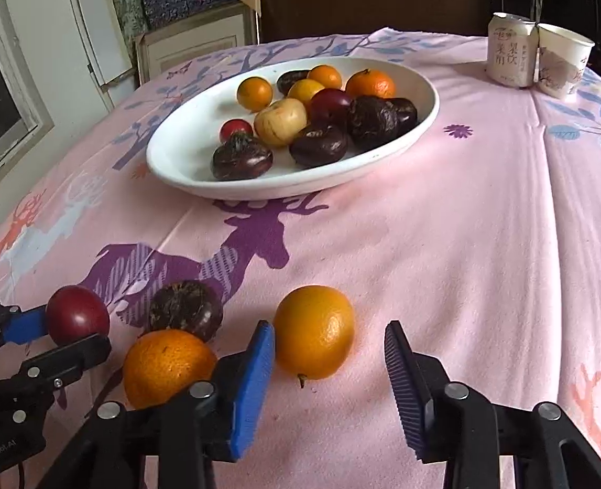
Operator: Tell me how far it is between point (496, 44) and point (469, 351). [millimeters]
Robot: 354
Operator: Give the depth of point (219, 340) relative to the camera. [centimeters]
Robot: 15.9
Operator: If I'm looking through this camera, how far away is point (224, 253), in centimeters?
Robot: 20.0
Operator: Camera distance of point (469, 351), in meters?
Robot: 0.126
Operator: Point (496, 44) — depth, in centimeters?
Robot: 27.3
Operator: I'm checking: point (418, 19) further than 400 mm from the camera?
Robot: yes
